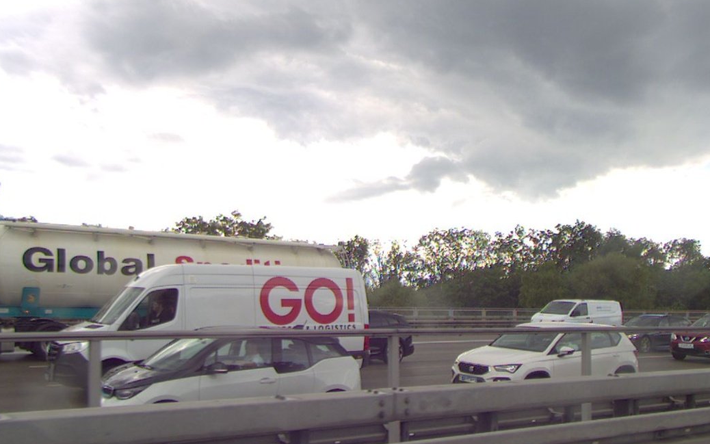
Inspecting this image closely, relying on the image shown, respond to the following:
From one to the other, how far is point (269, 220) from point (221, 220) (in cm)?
419

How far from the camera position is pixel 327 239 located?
23.9 m

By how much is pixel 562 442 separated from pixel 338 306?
11017mm

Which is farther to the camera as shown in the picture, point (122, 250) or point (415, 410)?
point (122, 250)

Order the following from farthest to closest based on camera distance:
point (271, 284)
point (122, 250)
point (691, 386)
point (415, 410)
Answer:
point (122, 250) → point (271, 284) → point (691, 386) → point (415, 410)

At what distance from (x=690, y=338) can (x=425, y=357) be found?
9822 mm

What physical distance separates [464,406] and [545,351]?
9.60 meters

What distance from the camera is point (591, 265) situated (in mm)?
74650

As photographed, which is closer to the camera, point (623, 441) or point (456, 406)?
point (456, 406)

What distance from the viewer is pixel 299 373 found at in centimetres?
945

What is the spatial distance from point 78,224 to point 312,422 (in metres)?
18.0

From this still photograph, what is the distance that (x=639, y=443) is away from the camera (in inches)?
175

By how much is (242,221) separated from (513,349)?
43729mm

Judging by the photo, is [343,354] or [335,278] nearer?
[343,354]

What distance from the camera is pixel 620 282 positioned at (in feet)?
245

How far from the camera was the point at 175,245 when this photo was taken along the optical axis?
20826 millimetres

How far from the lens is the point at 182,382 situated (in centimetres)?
850

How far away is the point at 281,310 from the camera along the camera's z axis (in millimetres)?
14270

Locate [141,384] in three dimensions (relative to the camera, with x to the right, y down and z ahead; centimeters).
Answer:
(-272, 197, 826)

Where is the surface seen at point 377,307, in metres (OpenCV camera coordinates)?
(0.49, 1.91, 15.46)

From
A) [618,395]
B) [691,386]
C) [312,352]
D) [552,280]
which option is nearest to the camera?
[618,395]

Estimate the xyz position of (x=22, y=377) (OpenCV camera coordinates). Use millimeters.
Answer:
(-7251, 3236, 14029)

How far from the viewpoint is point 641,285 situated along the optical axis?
7398 centimetres
